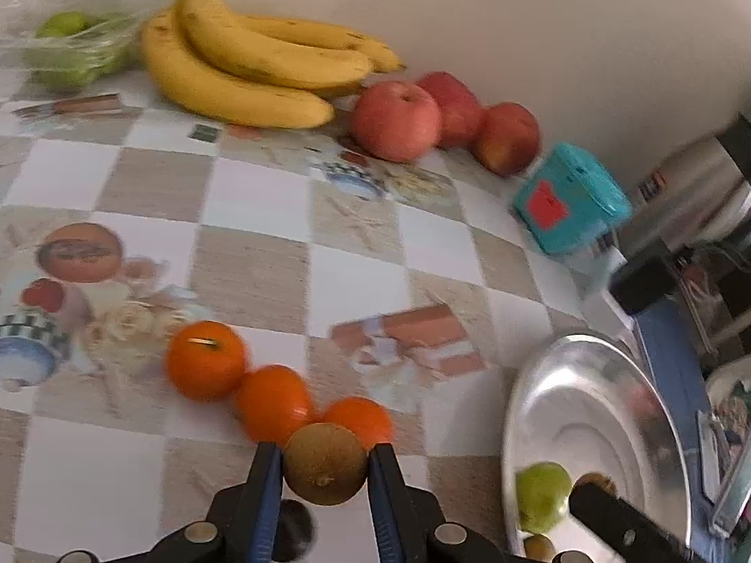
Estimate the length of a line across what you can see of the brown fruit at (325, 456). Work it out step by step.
Actual span: about 2.4 cm
Edge pixels: (321, 504), (328, 423)
Span in pixels = sqrt((328 - 321)^2 + (504 - 423)^2) = 81 px
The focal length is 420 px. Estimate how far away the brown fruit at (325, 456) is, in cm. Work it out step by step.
Distance from the camera = focal length * actual span / span in pixels = 420 * 2.4 / 81 = 12.4 cm
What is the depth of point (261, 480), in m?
0.097
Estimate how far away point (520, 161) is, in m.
0.357
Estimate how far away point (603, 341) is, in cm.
26.4
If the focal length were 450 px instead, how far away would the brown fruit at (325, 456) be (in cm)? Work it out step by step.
Distance from the camera = focal length * actual span / span in pixels = 450 * 2.4 / 81 = 13.3 cm
